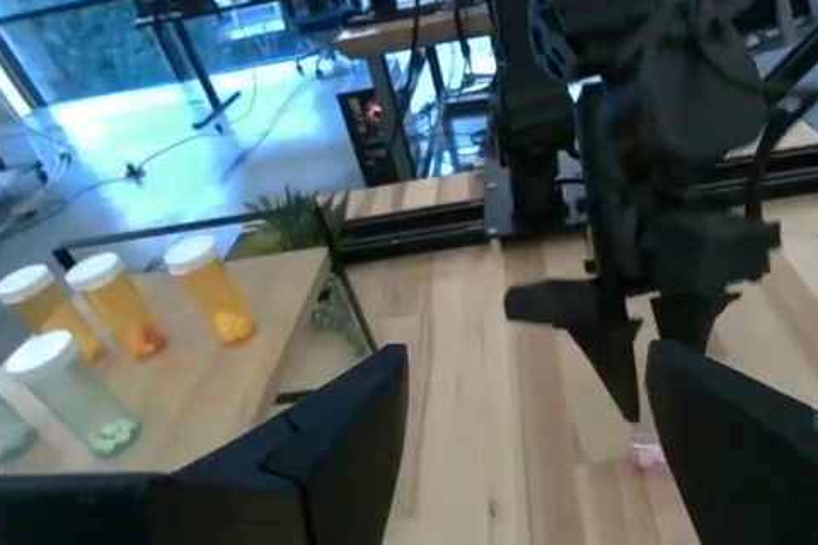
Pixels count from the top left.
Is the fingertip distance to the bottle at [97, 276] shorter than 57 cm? Yes
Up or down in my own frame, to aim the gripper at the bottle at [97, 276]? In gripper coordinates, pointing straight at the bottle at [97, 276] requires the gripper to move down.
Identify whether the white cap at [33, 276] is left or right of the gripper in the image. Going by the photo, left.
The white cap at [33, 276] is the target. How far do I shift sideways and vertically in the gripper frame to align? It's 25.2 cm to the left and 4.9 cm down in the gripper's frame.
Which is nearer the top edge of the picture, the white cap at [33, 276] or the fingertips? The white cap at [33, 276] is closer to the top edge than the fingertips.
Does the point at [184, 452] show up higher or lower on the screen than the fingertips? In the photo, the point at [184, 452] appears lower than the fingertips.
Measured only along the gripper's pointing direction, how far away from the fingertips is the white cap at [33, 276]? Around 18.0 cm to go.
